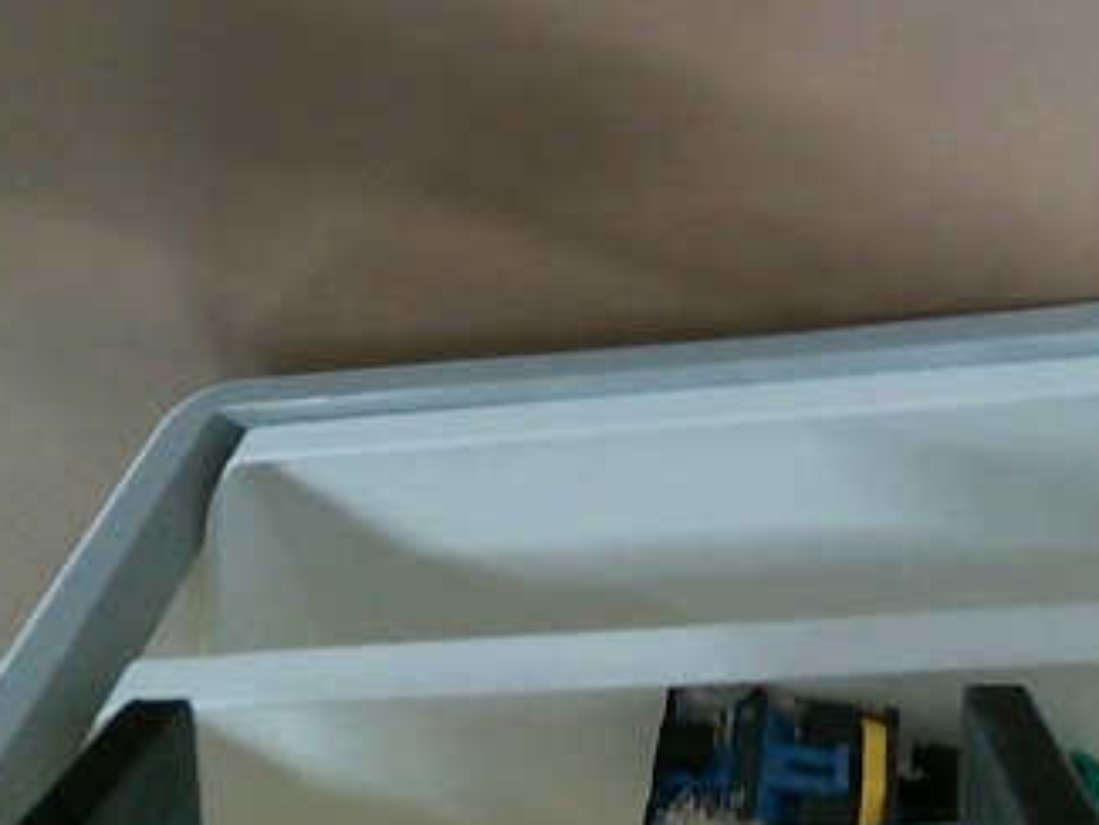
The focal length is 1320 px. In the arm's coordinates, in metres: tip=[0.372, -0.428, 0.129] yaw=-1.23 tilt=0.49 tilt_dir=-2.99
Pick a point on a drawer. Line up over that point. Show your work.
Drawer: pixel (461, 772)
Where the gripper would land: (680, 178)
Error right in the image ~ -0.033 m
Error up in the image ~ -0.075 m
Image right, in the arm's axes = (cos(yaw), sin(yaw)) = (cos(-1.23), sin(-1.23)) = (0.334, -0.942)
Image up, in the arm's axes = (-sin(yaw), cos(yaw)) = (0.942, 0.334)
Move = error right * image right + error up * image up = -0.033 * (0.334, -0.942) + (-0.075) * (0.942, 0.334) = (-0.082, 0.006) m
Target = tip + move = (0.372, -0.428) + (-0.082, 0.006) = (0.290, -0.422) m
Length of the move = sqrt((-0.082)**2 + 0.006**2) = 0.082 m
Lined up to begin with (within 0.02 m)? 0.082 >= 0.02, so no
